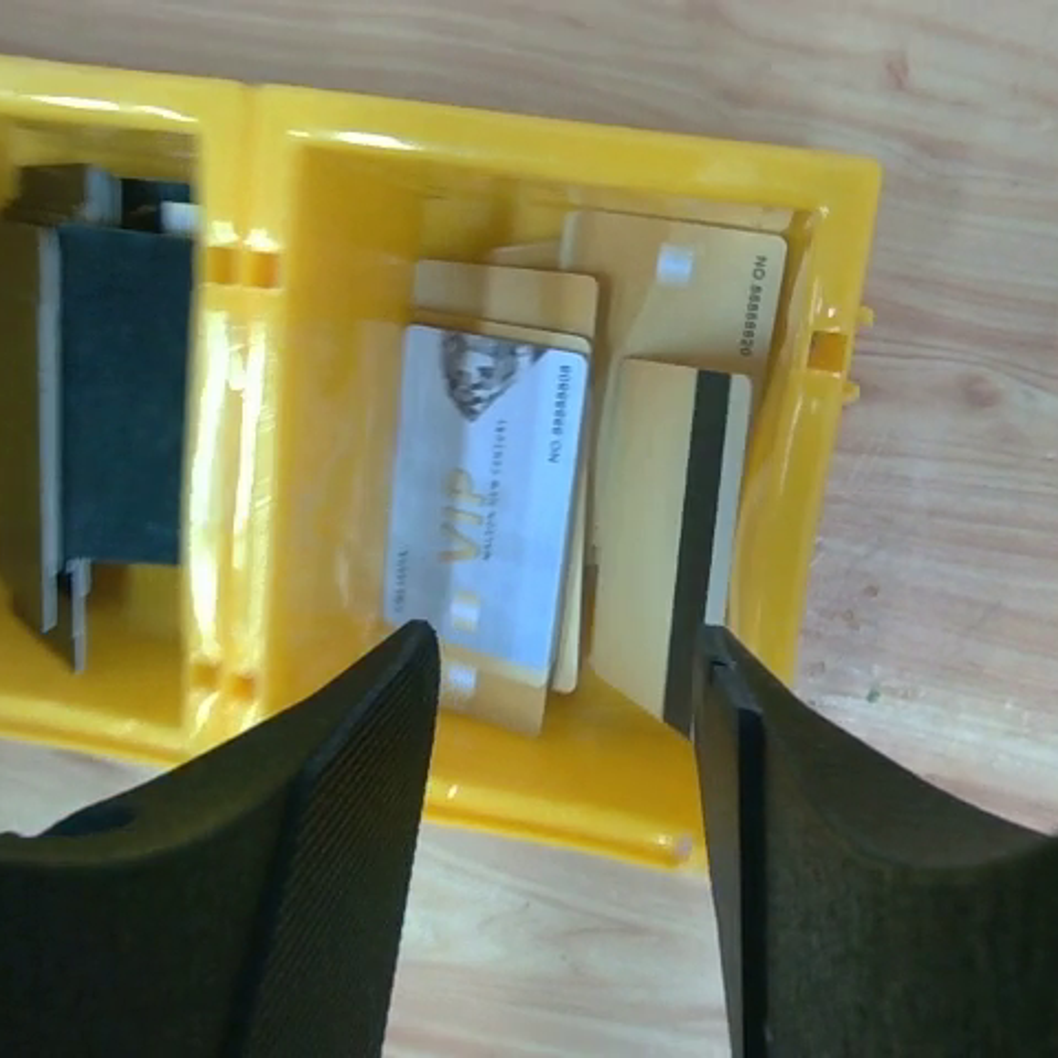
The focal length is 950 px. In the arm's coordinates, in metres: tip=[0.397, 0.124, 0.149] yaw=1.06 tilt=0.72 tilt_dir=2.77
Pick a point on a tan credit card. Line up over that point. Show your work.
Tan credit card: pixel (679, 413)
Going straight down, the gripper lands at: (631, 535)
Gap right in the image ≈ 0.013 m
Gap up in the image ≈ 0.032 m
Image right, in the arm's axes = (cos(yaw), sin(yaw)) = (cos(1.06), sin(1.06)) = (0.489, 0.872)
Image up, in the arm's axes = (-sin(yaw), cos(yaw)) = (-0.872, 0.489)
Move = gap right × image right + gap up × image up = 0.013 × (0.489, 0.872) + 0.032 × (-0.872, 0.489) = (-0.022, 0.027) m
Goal = tip + move = (0.397, 0.124) + (-0.022, 0.027) = (0.375, 0.151) m
Distance to move = √((-0.022)² + 0.027²) = 0.035 m
Lined up already (within 0.02 m)? 0.035 ≥ 0.02, so no
